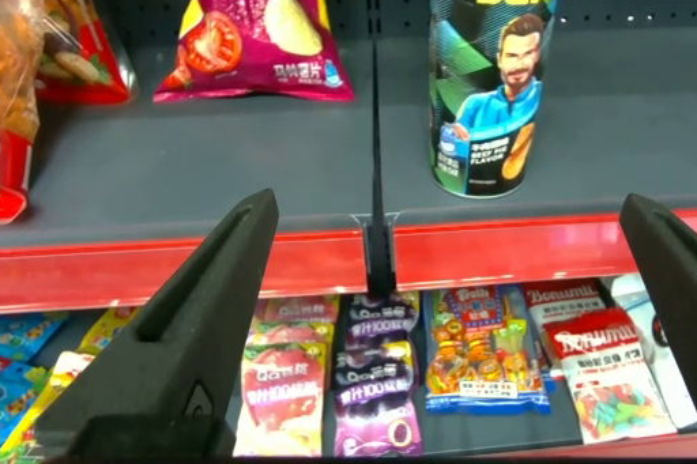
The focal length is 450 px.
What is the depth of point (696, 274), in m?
0.09
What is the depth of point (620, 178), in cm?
29.3
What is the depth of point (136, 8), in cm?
43.5
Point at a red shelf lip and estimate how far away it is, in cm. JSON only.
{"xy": [90, 275], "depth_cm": 26.1}
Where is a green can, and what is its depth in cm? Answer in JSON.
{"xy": [493, 8], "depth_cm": 20.2}
